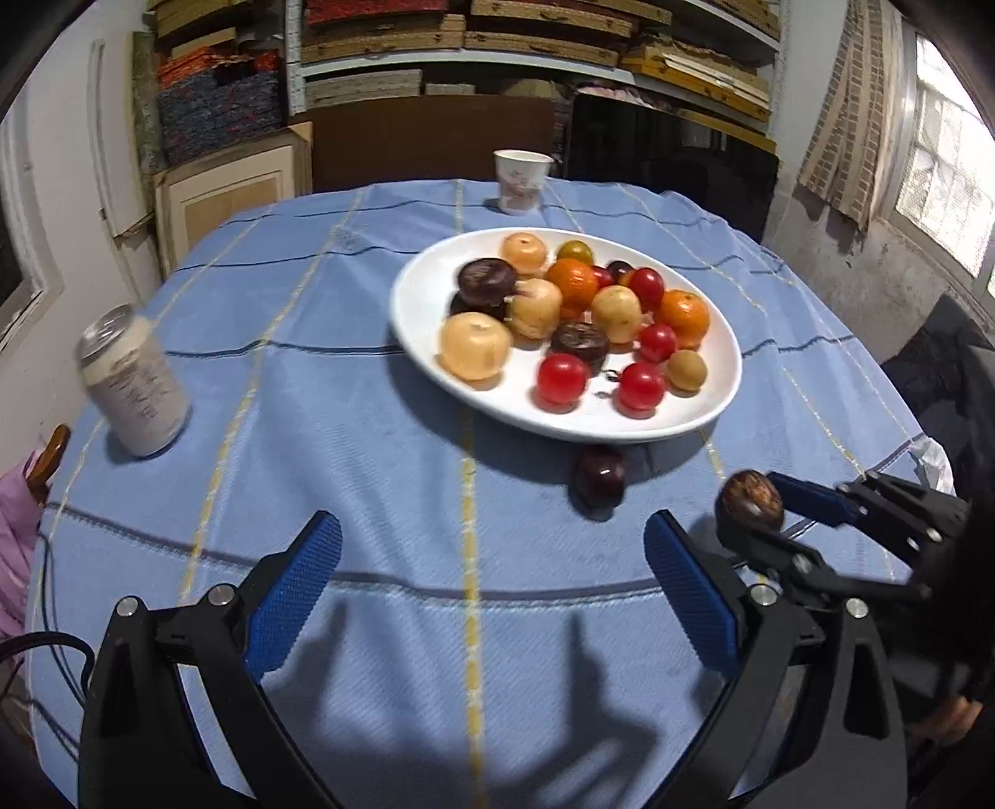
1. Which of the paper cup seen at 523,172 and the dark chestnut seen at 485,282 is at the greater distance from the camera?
The paper cup is more distant.
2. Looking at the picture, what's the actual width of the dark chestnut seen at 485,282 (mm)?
Roughly 38 mm.
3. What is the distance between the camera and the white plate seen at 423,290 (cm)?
Close to 26.8 cm.
